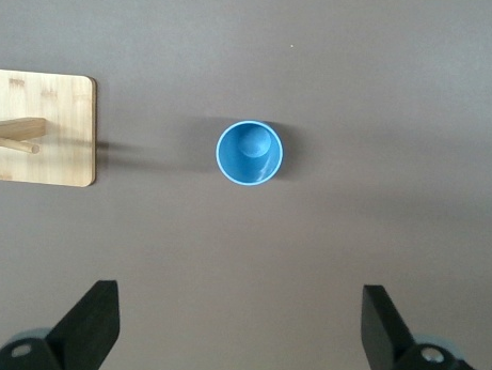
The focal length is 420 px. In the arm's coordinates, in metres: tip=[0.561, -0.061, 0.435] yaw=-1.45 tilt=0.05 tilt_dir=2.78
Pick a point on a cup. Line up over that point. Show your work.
Cup: pixel (250, 155)
Going straight down, the gripper lands at: (266, 157)
Error right in the picture ≈ -0.023 m
Error up in the picture ≈ 0.000 m
Picture right, in the arm's axes = (cos(yaw), sin(yaw)) = (cos(-1.45), sin(-1.45)) = (0.121, -0.993)
Picture up, in the arm's axes = (-sin(yaw), cos(yaw)) = (0.993, 0.121)
Move = error right × picture right + error up × picture up = -0.023 × (0.121, -0.993) + 0.000 × (0.993, 0.121) = (-0.003, 0.023) m
Target = tip + move = (0.561, -0.061) + (-0.003, 0.023) = (0.558, -0.038) m
Distance to move = √((-0.003)² + 0.023²) = 0.023 m
Lined up already (within 0.02 m)? 0.023 ≥ 0.02, so no
